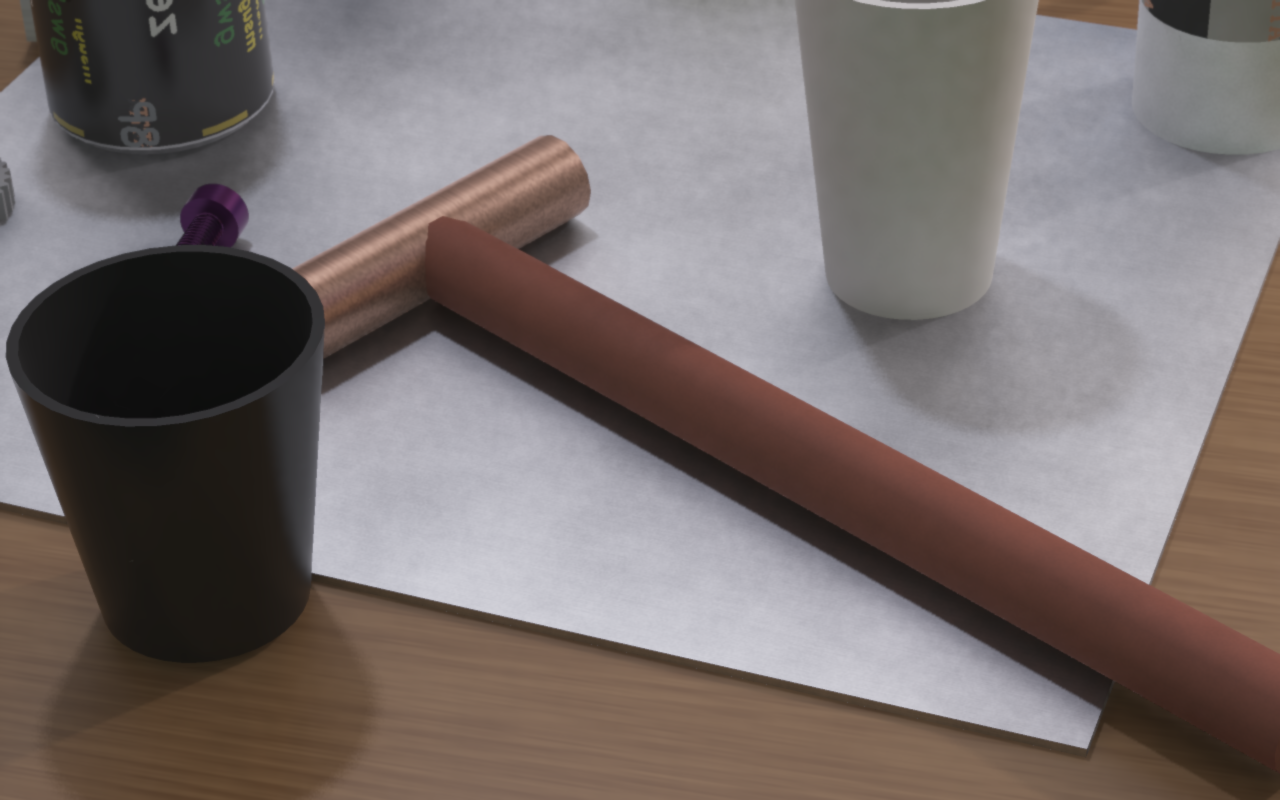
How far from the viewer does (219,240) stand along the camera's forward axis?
0.892 meters

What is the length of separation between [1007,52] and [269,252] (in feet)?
0.779

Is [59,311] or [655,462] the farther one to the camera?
[655,462]

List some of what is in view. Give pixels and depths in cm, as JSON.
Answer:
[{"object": "hammer", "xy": [785, 440], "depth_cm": 77.1}]

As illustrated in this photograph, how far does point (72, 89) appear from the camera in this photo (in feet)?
3.059

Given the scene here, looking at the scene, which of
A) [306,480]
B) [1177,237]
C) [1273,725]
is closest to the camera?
[1273,725]

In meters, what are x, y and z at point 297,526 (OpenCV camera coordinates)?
(-0.085, 0.032, 0.731)

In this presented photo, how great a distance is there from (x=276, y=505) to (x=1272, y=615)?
25.3 centimetres

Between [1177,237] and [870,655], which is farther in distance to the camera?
[1177,237]

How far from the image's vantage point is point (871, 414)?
817mm

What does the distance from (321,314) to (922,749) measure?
0.180 metres

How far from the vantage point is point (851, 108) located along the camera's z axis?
811 millimetres

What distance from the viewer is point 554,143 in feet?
2.917

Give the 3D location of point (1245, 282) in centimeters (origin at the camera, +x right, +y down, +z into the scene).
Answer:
(17.8, -3.5, 86.4)

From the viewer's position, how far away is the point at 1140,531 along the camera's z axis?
771 mm

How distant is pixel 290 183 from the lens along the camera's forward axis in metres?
0.926

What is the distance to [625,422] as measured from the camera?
0.817m

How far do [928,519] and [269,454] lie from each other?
0.548 feet
